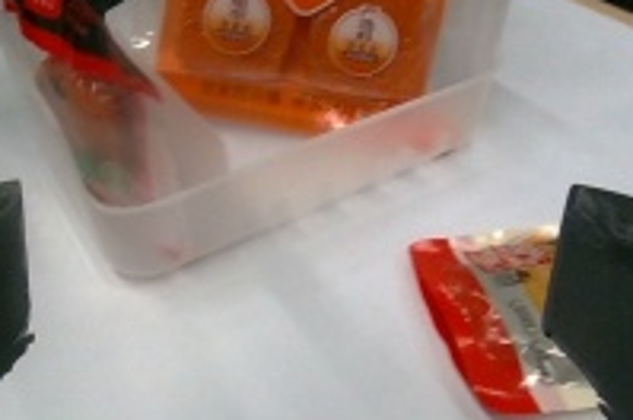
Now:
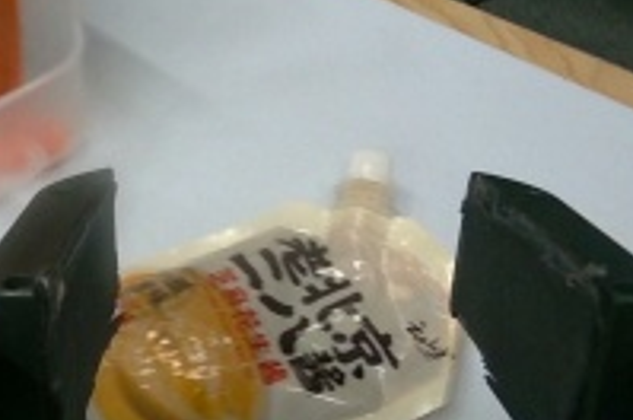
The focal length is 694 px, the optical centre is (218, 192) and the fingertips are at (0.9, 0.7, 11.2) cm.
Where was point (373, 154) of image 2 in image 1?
out of view
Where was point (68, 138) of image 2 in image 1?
[462, 135]
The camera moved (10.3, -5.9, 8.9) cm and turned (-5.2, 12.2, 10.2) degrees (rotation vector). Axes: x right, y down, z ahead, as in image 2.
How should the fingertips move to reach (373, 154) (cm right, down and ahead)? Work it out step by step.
Match in image 1: out of view, so can't triangulate
Estimated depth ≈ 26.1 cm
Right of the camera = (x - centre x) × depth / focal length = (373 - 218) × 26.1 / 694 = 5.8 cm
Down from the camera = (y - centre y) × depth / focal length = (154 - 192) × 26.1 / 694 = -1.4 cm
Offset = (right, down, depth) - fingertips = (5.8, -1.4, 26.1) - (0.9, 0.7, 11.2) = (4.9, -2.1, 14.9) cm
If I closed now, would that point be between the fingertips? no
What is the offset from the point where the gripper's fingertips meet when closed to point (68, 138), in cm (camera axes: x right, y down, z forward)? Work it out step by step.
Match in image 1: (462, 135)
Lens distortion: small
Corrected for the turn = (462, 135) rotated by (5.2, -12.2, -10.2) degrees = (289, 47)
Parallax in x = 289 - 68 = 221 px
Pixels from centre = 289 - 218 = 71 px
Depth = (focal length × move right - pixels from centre × move ahead) / parallax = (694 × 10.3 - 71 × 8.9) / 221 = (7148.2 - 631.9) / 221 = 6516.3 / 221 = 29.5 cm
Right of the camera = (x - centre x) × depth / focal length = (68 - 218) × 29.5 / 694 = -6.4 cm
Down from the camera = (y - centre y) × depth / focal length = (138 - 192) × 29.5 / 694 = -2.3 cm
Offset = (right, down, depth) - fingertips = (-6.4, -2.3, 29.5) - (0.9, 0.7, 11.2) = (-7.3, -3.0, 18.3) cm
If I closed now, would that point be between the fingertips? no
